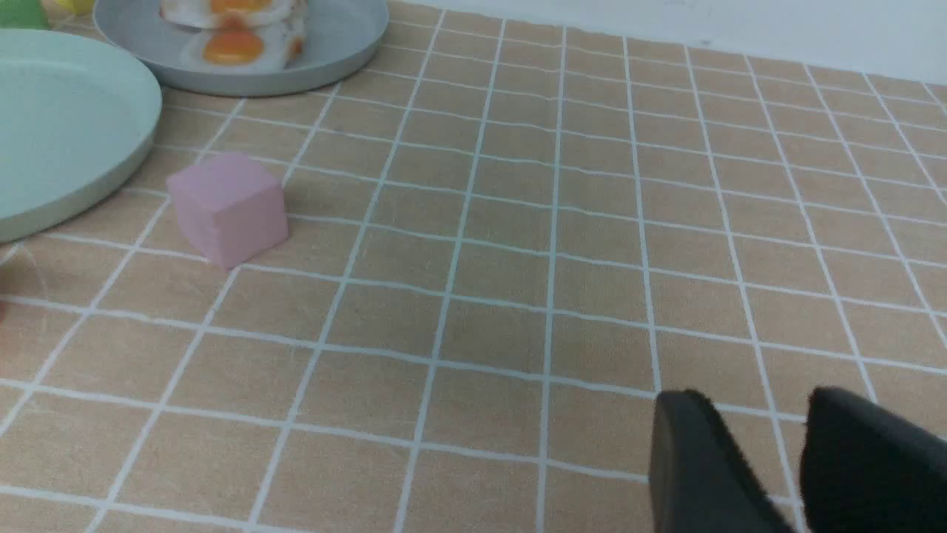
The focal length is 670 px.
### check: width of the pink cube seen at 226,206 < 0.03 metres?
No.

